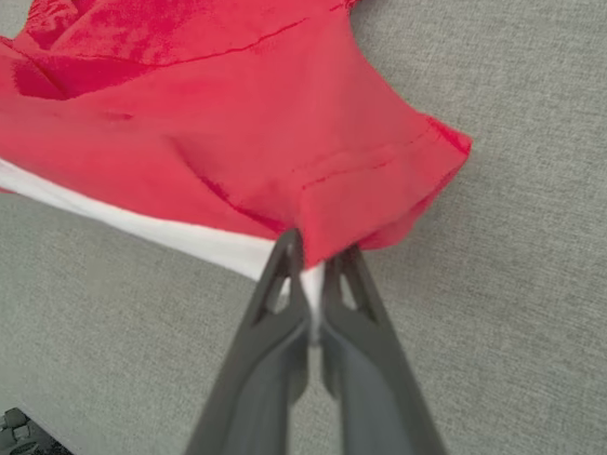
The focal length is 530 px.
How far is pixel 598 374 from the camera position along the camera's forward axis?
19.2cm

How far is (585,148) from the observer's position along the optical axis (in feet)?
0.690

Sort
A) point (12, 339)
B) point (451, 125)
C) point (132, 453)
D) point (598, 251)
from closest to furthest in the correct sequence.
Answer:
point (598, 251), point (451, 125), point (132, 453), point (12, 339)

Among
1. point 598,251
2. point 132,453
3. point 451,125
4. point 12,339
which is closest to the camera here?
point 598,251

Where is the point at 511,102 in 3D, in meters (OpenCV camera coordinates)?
(0.089, -0.054, 0.226)

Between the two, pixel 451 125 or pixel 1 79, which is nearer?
pixel 451 125

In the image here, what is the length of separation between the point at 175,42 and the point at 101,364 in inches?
7.39

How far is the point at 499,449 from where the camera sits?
0.200 metres

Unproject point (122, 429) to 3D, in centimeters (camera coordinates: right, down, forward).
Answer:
(-9.2, 10.3, 27.4)

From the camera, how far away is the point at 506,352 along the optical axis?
205mm

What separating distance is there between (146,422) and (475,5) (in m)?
0.257

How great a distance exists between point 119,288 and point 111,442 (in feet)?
0.259

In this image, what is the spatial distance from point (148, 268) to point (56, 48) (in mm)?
160

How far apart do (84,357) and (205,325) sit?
82 mm

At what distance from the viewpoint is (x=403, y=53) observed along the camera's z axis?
0.828 feet

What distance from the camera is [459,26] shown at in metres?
0.245

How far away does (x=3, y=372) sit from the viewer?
32.2 centimetres

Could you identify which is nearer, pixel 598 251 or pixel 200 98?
pixel 598 251

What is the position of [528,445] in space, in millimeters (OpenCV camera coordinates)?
(81, 79, 196)

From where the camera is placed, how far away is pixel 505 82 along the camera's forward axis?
0.229 metres

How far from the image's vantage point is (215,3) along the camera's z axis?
30.6 centimetres

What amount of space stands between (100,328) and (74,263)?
0.143 ft

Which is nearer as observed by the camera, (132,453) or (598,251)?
(598,251)
